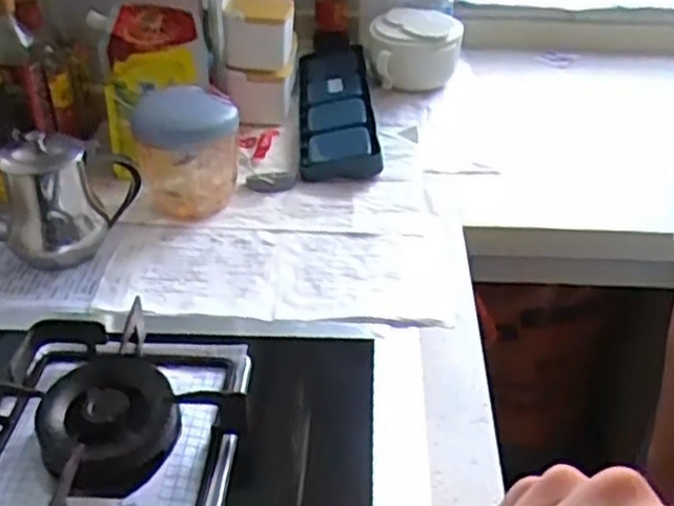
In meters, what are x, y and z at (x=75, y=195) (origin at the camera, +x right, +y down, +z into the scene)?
(-0.278, -0.061, 0.805)

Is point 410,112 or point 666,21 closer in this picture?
point 410,112

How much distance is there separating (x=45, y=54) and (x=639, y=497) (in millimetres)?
879

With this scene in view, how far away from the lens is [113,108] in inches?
37.65

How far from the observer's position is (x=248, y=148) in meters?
1.019

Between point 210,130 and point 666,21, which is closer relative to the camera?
point 210,130

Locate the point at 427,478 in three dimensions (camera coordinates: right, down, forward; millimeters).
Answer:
(74, 184, 627)

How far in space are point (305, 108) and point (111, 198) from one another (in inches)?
13.26

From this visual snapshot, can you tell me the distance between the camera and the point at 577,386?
133.7 cm

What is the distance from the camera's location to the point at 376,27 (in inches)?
45.48

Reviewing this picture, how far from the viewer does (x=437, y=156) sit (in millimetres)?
1046

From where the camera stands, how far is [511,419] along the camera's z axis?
1.364 meters

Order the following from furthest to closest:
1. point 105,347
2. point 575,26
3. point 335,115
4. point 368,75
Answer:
point 575,26, point 368,75, point 335,115, point 105,347

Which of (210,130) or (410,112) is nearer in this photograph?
(210,130)

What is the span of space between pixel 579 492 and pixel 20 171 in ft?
2.282

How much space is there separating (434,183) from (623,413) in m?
0.665

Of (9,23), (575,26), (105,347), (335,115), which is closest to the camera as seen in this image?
(105,347)

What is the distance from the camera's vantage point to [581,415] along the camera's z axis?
4.489 feet

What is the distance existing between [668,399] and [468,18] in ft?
2.820

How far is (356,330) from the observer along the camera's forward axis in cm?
75.4

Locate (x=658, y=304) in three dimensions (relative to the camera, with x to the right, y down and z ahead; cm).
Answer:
(51.8, 8.3, 122.5)

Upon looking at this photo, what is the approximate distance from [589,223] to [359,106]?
3.505 ft

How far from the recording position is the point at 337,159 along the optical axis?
39.57 inches
